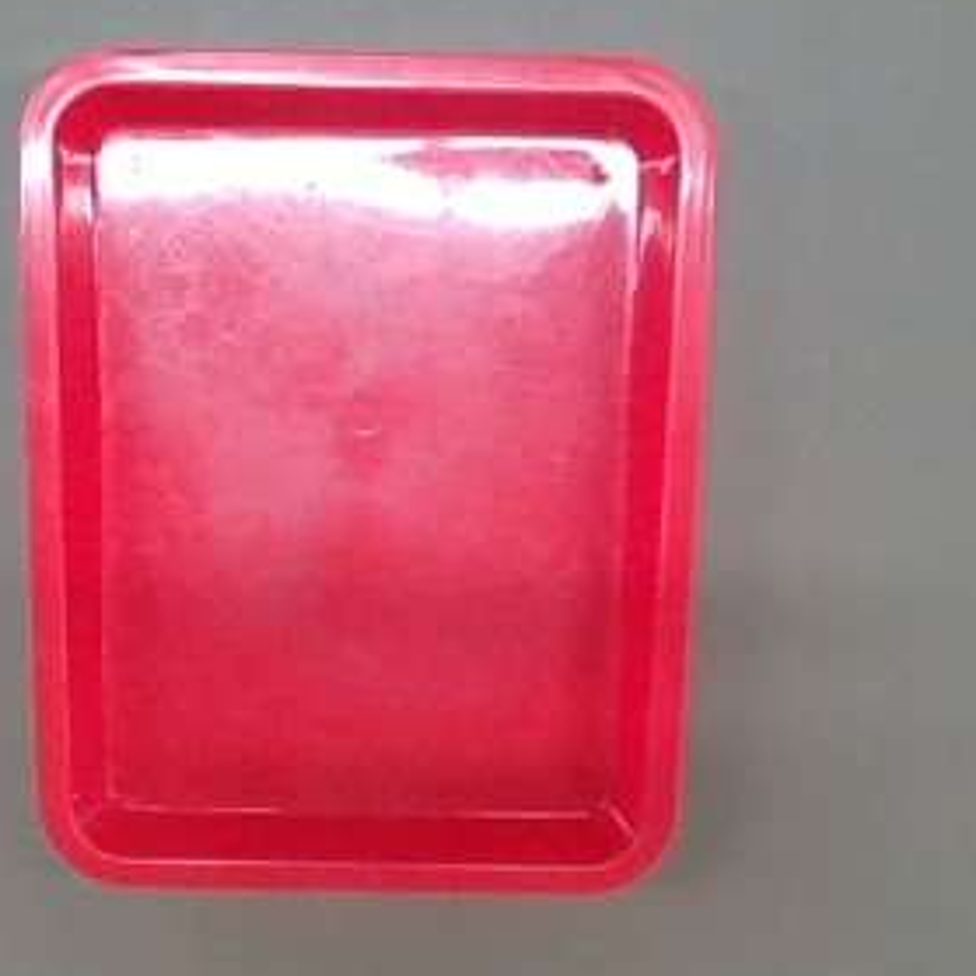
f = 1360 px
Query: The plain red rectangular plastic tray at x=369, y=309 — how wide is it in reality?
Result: 10.4 inches
